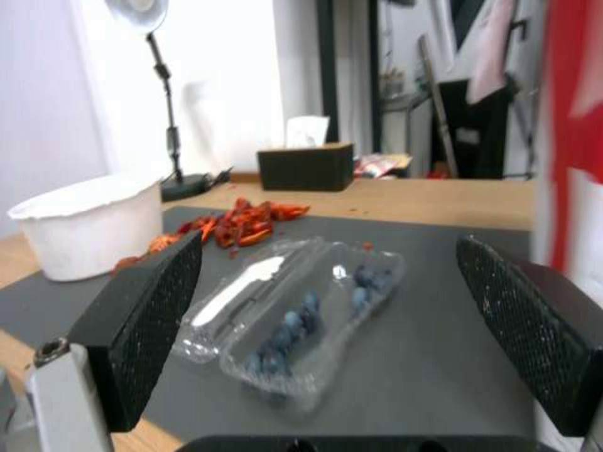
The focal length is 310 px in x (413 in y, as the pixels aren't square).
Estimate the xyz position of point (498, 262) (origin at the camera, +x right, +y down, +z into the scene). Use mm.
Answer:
(62, 8, 96)

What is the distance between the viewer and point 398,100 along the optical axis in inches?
68.86

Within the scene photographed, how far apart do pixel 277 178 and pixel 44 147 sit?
0.93 meters

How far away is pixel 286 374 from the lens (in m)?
0.26

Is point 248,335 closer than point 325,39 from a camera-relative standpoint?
Yes

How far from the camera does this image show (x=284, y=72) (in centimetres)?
84.9

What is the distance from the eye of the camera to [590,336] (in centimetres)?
6.9

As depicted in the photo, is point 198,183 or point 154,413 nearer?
point 154,413

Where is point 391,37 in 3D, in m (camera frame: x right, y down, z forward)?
(0.713, -1.154, 2.452)

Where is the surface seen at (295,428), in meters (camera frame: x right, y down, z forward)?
(-0.005, 0.112, 0.227)

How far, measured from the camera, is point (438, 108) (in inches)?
91.73

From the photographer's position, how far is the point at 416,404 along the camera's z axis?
0.23m

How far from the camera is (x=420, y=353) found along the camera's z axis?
27.1 cm

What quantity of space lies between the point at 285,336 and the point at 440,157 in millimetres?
2579

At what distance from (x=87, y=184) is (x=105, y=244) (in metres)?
0.20

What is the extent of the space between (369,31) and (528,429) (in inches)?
49.75

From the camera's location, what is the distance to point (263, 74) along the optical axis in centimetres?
83.2

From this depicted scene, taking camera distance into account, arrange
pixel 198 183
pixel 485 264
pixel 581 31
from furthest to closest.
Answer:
pixel 198 183 > pixel 581 31 > pixel 485 264

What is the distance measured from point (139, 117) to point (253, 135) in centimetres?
52.9

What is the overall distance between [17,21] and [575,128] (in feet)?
4.73

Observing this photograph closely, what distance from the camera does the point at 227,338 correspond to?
29.0 centimetres

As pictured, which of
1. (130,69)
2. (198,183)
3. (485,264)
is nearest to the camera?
(485,264)

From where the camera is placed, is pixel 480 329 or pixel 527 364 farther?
pixel 480 329
